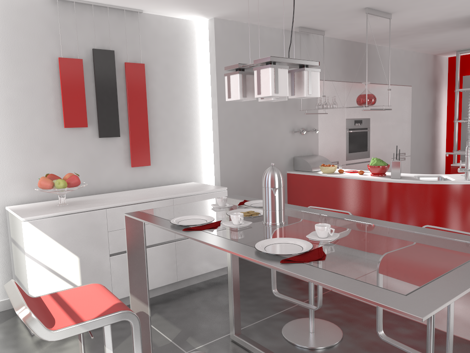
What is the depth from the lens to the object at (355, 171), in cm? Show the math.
Edge pixels: (344, 171), (364, 171)
Physical size across the line of sight ≈ 23.6 cm
Size in pixels = 364 − 344 = 20 px
Focal length ≈ 410 px
Distance from the camera = focal length × physical size ÷ size in pixels = 410 × 23.6 ÷ 20 = 483.8 cm
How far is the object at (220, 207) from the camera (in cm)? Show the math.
Edge pixels: (211, 204), (233, 204)
Physical size across the line of sight ≈ 13.1 cm
Size in pixels = 233 − 211 = 22 px
Distance from the camera = focal length × physical size ÷ size in pixels = 410 × 13.1 ÷ 22 = 244.1 cm
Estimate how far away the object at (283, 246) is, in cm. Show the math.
Edge pixels: (254, 246), (313, 246)
Physical size across the line of sight ≈ 21.6 cm
Size in pixels = 313 − 254 = 59 px
Distance from the camera = focal length × physical size ÷ size in pixels = 410 × 21.6 ÷ 59 = 150.1 cm
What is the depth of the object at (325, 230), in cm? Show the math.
Edge pixels: (315, 230), (334, 230)
Physical size across the line of sight ≈ 7.8 cm
Size in pixels = 334 − 315 = 19 px
Distance from the camera = focal length × physical size ÷ size in pixels = 410 × 7.8 ÷ 19 = 168.3 cm
